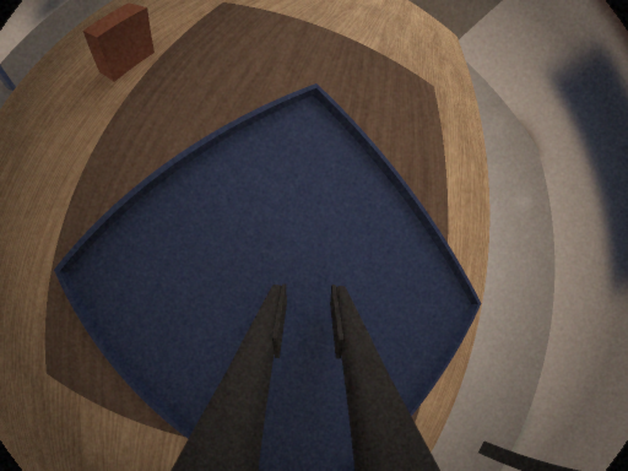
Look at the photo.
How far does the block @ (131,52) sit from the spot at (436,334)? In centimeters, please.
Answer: approx. 34 centimeters
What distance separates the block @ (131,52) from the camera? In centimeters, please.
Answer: approx. 11 centimeters
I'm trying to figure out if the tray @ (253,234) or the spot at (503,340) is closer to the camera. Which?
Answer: the tray @ (253,234)
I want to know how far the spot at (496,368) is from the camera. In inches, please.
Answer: approx. 58 inches
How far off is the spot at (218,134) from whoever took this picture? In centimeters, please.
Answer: approx. 12 centimeters
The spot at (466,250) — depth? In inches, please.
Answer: approx. 8 inches
